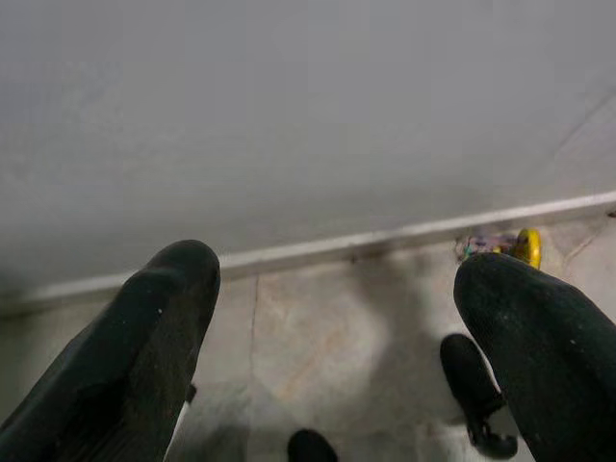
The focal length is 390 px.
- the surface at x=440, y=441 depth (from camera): 23.8 in
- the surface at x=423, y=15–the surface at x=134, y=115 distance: 7.3 in
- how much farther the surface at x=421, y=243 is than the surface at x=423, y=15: 17.6 in
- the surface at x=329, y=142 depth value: 12.7 in
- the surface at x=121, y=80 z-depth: 8.7 in
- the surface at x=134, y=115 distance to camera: 9.9 in
